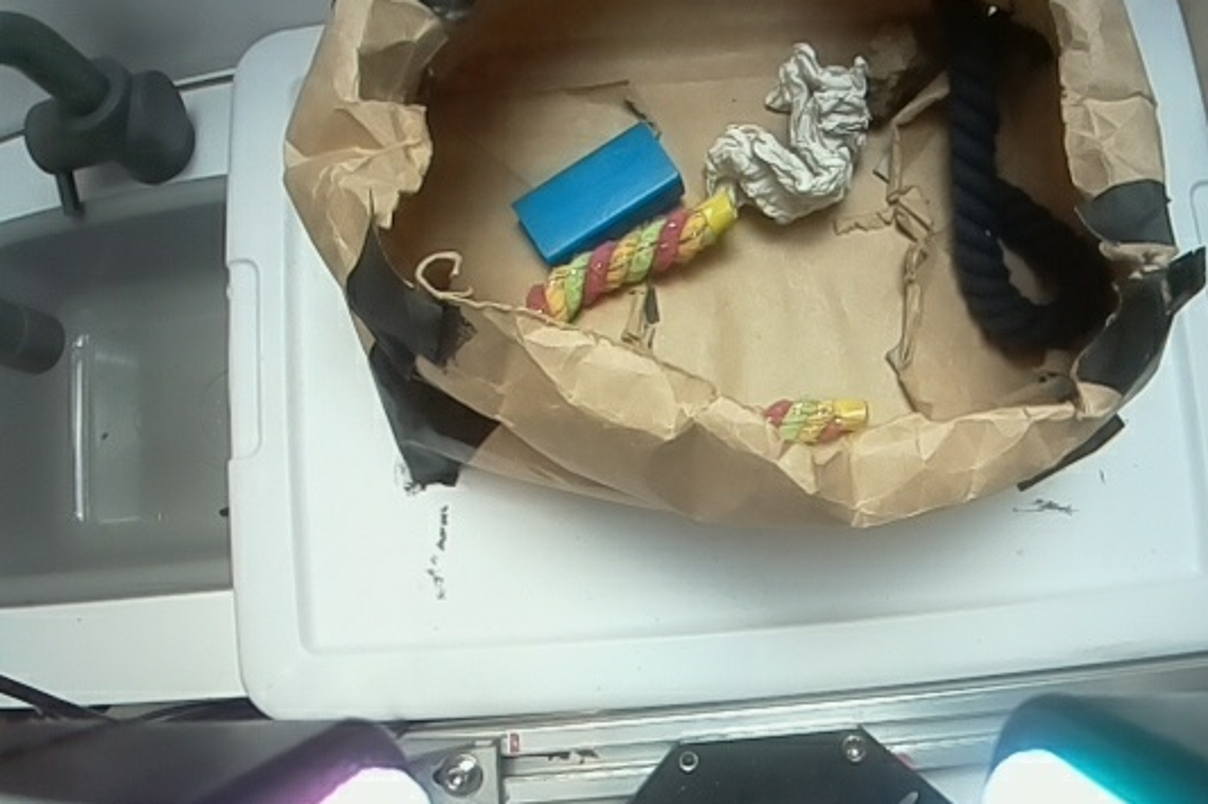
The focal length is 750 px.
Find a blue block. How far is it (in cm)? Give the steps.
Position in the image: (619, 184)
Edge pixels: (534, 240), (667, 158)
Size in the image = √((667 − 534)² + (240 − 158)²) = 156 px
Real size ≈ 5.9 cm
Depth = focal length × real size / size in the image = 750 × 5.9 / 156 = 28.4 cm
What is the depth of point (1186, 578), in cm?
28.5
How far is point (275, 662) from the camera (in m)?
0.290
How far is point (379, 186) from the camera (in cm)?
19.7
